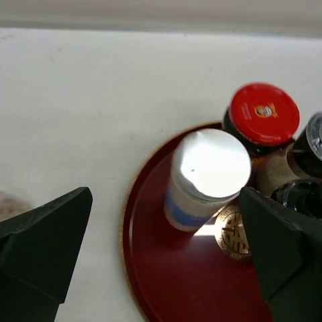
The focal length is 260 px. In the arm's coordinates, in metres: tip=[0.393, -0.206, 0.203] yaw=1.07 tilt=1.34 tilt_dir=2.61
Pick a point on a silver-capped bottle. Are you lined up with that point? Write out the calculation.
Silver-capped bottle: pixel (207, 164)
Where the gripper would land, going straight down: (149, 245)
Gap right in the picture ≈ 0.035 m
Gap up in the picture ≈ 0.035 m
Picture right, in the arm's axes = (cos(yaw), sin(yaw)) = (cos(1.07), sin(1.07)) = (0.480, 0.877)
Picture up, in the arm's axes = (-sin(yaw), cos(yaw)) = (-0.877, 0.480)
Move = gap right × picture right + gap up × picture up = 0.035 × (0.480, 0.877) + 0.035 × (-0.877, 0.480) = (-0.014, 0.047) m
New position = tip + move = (0.393, -0.206) + (-0.014, 0.047) = (0.379, -0.159) m
Length of the move = √((-0.014)² + 0.047²) = 0.049 m
Lined up (within 0.02 m)? 0.049 ≥ 0.02, so no
